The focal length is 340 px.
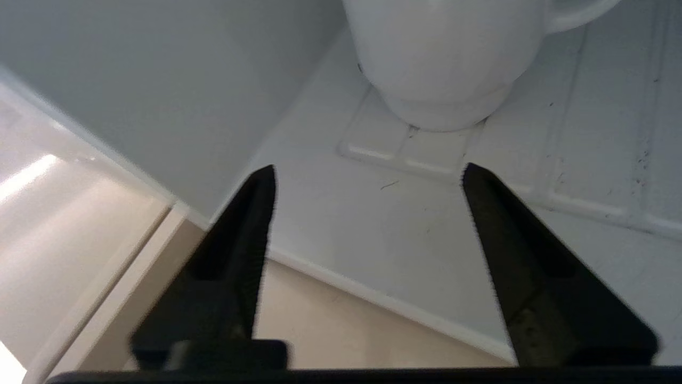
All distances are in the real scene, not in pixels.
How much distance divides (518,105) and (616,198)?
0.209 feet

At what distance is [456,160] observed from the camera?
175 mm

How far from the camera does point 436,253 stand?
0.156 meters

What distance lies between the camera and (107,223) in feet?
1.002

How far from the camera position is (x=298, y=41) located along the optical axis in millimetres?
211

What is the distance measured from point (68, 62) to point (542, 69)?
0.216 metres

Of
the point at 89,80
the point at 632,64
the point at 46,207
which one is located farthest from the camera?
the point at 46,207

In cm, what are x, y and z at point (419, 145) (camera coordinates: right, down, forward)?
(4.1, -2.4, 18.5)

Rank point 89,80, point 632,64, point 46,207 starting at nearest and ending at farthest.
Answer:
point 89,80 → point 632,64 → point 46,207

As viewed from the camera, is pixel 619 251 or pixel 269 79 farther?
pixel 269 79

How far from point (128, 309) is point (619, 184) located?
0.899 ft

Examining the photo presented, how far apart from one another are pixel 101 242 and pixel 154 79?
21.2 cm

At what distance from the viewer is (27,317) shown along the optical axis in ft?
0.902

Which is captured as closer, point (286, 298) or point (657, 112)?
point (657, 112)

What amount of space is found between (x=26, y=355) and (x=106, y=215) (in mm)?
116

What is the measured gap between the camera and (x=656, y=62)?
0.167 meters

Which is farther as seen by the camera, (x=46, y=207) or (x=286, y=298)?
(x=46, y=207)

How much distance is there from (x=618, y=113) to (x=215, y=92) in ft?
0.638

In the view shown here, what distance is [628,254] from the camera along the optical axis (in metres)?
0.133

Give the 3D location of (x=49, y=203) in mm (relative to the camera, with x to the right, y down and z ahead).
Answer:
(-295, 12, 347)

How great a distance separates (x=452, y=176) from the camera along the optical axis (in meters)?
0.172

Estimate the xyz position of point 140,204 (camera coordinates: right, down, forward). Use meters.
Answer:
(-0.177, 0.012, 0.304)

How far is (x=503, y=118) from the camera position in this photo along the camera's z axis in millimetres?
178
